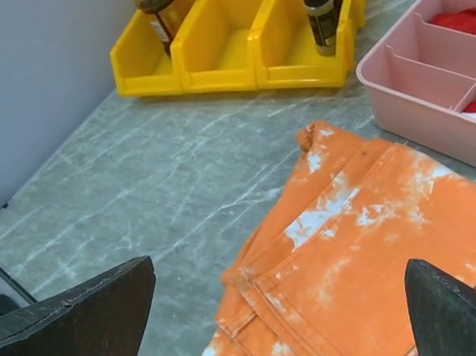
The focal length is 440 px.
Measured along the approach axis, the fingertips are short of the orange cloth at 314,337 by 0.09 m.
With the gripper as reference, the orange cloth at 314,337 sits to the right.
